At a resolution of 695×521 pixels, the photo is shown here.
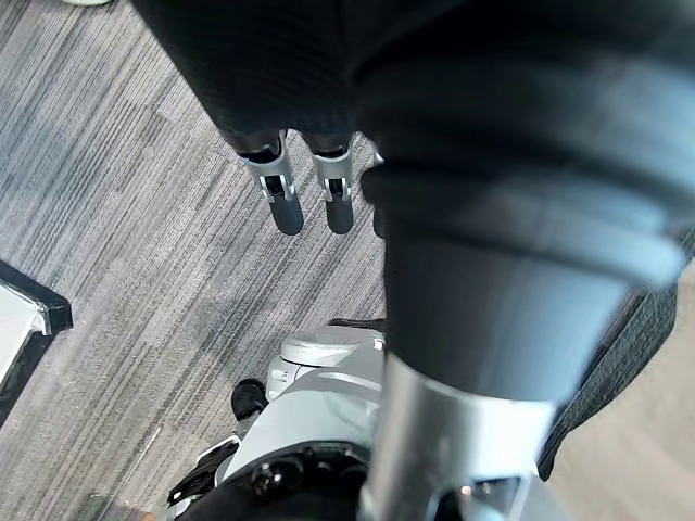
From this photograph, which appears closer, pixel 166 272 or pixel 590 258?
pixel 590 258

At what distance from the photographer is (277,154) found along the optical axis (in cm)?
12.8

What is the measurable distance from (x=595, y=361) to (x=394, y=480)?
0.692 m

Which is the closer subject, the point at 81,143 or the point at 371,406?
the point at 371,406

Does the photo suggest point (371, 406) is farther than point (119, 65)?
No

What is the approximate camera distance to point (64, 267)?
1.843 feet

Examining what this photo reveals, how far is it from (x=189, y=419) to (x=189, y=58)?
667 mm

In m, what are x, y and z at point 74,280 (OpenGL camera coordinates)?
(-0.485, -0.017, -0.564)

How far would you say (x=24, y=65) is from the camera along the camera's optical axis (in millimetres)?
537

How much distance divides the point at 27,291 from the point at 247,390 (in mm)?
393

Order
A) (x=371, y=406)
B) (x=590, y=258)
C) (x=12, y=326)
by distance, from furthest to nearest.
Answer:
(x=12, y=326), (x=371, y=406), (x=590, y=258)

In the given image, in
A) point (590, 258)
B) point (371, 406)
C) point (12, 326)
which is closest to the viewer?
point (590, 258)

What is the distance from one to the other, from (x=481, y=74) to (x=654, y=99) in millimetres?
24

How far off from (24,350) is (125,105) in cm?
44.2

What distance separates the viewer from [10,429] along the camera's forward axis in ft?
1.887

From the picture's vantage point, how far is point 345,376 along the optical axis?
0.641 feet

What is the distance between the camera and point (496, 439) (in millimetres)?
66

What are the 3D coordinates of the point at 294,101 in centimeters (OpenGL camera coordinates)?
(-1.4, 3.8, -7.3)

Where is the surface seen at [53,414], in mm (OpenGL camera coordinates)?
(-537, -253, -577)

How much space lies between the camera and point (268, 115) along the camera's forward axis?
0.079 metres

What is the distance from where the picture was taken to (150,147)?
55.5 cm

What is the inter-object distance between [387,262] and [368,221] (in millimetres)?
515

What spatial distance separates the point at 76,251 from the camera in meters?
0.561
